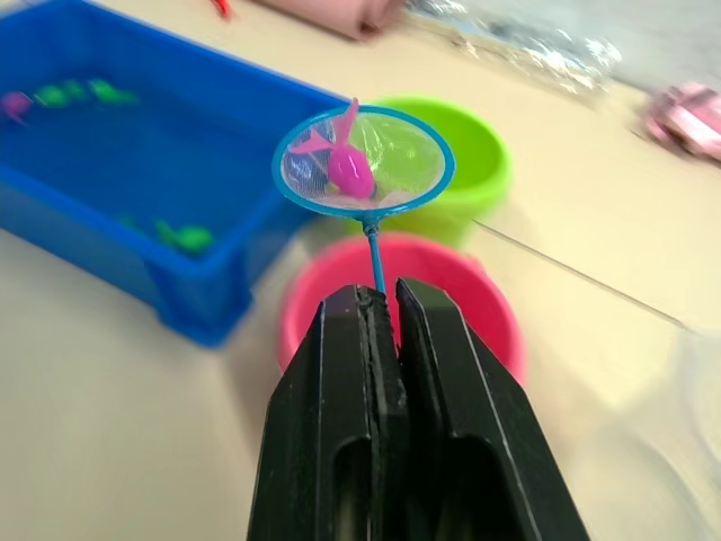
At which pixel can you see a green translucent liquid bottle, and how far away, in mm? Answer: There isn't a green translucent liquid bottle in this view.
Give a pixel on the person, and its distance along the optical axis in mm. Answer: I can't answer that: there isn't a person in the photo.
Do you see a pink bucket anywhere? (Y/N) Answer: Y
